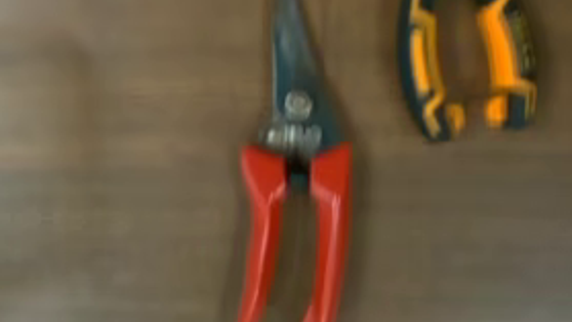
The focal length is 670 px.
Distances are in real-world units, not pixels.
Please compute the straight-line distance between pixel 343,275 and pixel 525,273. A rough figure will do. Around 3 inches.
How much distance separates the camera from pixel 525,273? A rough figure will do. Around 13 inches.
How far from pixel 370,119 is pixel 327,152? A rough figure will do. Around 1 inch.
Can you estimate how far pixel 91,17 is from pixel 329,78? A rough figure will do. Around 5 inches.
